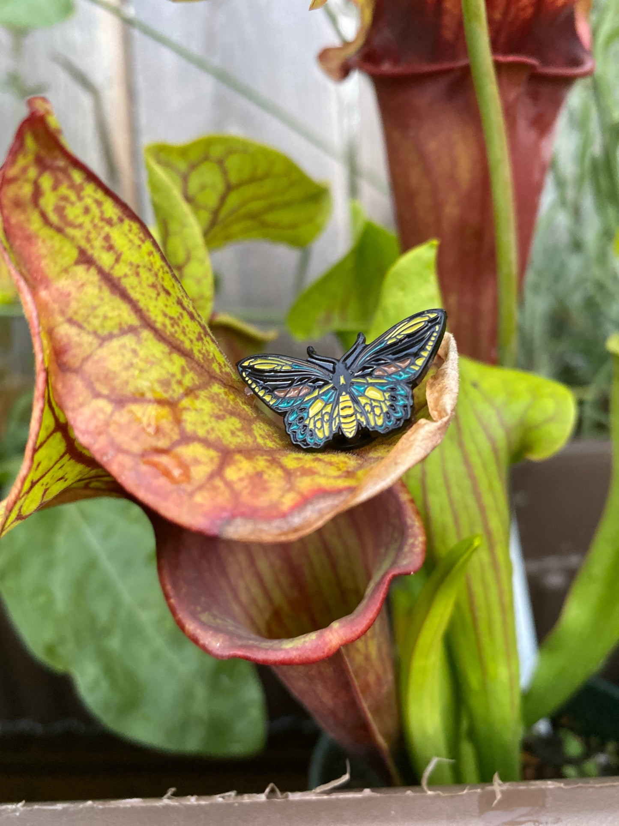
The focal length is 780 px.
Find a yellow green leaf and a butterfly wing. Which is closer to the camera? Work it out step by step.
Yellow green leaf: at (482, 509), depth ≈ 17.2 cm
Butterfly wing: at (283, 380), depth ≈ 13.8 cm
Comparison: 13.8 < 17.2
Closer to the camera: butterfly wing
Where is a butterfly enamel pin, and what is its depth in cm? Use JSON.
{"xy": [349, 384], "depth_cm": 13.5}
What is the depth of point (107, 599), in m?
0.238
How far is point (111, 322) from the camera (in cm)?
11.7
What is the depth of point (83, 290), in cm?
11.6
